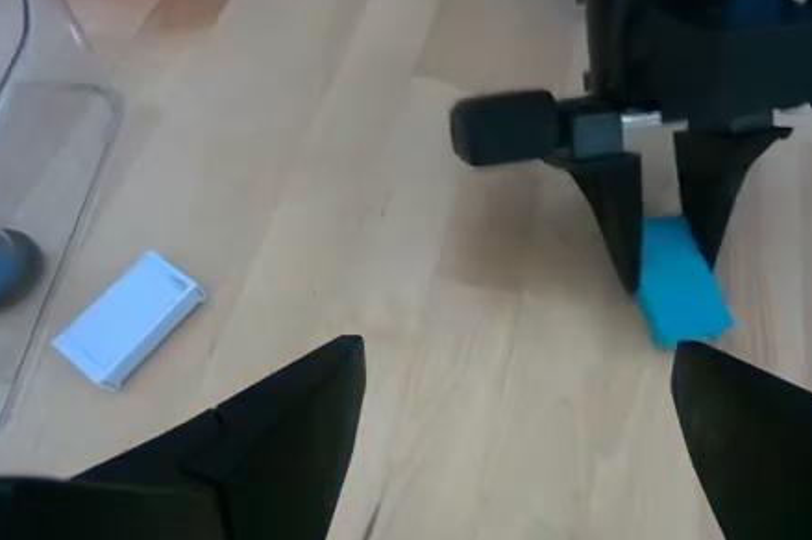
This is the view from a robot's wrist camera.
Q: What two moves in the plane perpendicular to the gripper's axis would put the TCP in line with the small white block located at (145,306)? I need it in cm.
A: 16.3 cm left, 6.3 cm down
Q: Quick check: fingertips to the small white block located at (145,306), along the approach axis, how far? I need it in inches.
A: 6.5 in
